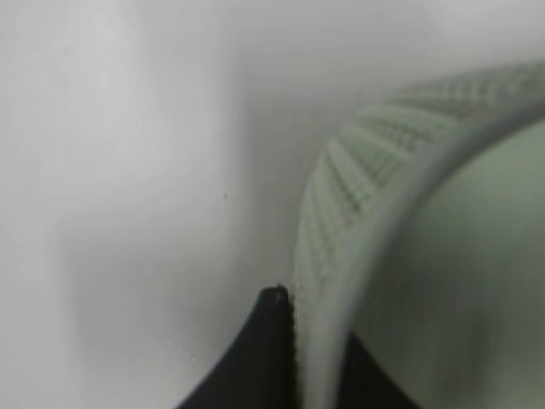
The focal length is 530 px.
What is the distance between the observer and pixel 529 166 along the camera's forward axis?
0.481 feet

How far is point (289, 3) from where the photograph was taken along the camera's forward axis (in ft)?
0.486

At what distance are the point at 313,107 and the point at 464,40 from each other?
48mm

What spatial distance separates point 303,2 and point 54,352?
5.30 inches

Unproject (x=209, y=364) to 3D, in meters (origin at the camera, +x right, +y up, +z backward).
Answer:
(-0.021, -0.053, -0.179)

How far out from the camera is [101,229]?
165mm

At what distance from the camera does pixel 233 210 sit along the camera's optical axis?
0.541 feet

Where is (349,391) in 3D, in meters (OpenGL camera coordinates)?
(0.011, -0.027, -0.078)

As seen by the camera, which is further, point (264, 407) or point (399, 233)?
point (399, 233)

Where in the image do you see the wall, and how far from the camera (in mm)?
[359,184], 143 mm

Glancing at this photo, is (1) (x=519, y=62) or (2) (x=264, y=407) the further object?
(1) (x=519, y=62)

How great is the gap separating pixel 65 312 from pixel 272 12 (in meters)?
0.113

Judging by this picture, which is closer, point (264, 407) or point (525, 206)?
point (264, 407)

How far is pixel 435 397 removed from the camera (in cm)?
15.8

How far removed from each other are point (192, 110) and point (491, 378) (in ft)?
0.391

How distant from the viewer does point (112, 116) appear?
0.155 meters

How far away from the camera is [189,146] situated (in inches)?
6.25

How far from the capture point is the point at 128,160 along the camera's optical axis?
0.523ft
